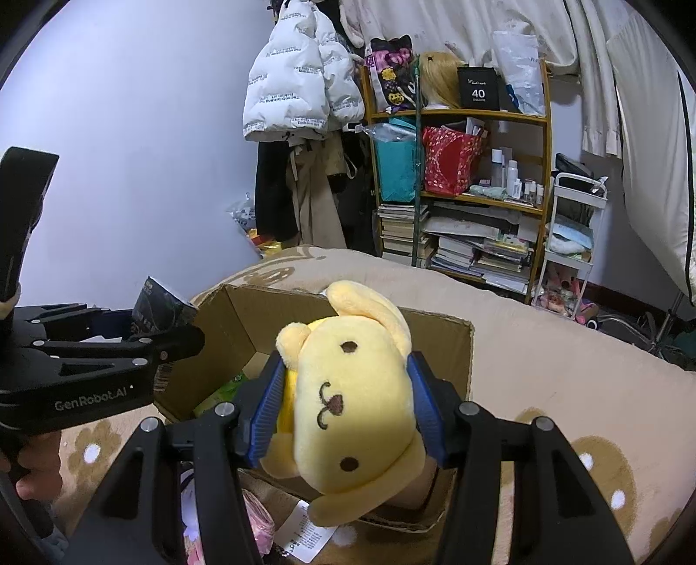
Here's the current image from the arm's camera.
**Looking at this photo, is the green pack seen at (222,390) or the point at (298,254) farther from where the picture was taken?
A: the point at (298,254)
B: the green pack seen at (222,390)**
A

**please estimate depth for the point at (178,431)
A: 6.4 cm
B: 3.0 cm**
A

**the depth at the box seen at (243,312)?
A: 18.6 cm
B: 27.8 cm**
B

**What's the distance to the yellow dog plush seen at (353,399) from the camera position?
A: 9.3 cm
B: 4.4 cm**
A

**Need the farther of the point at (534,362) and the point at (305,347) from the camera.
A: the point at (305,347)
B: the point at (534,362)**
B

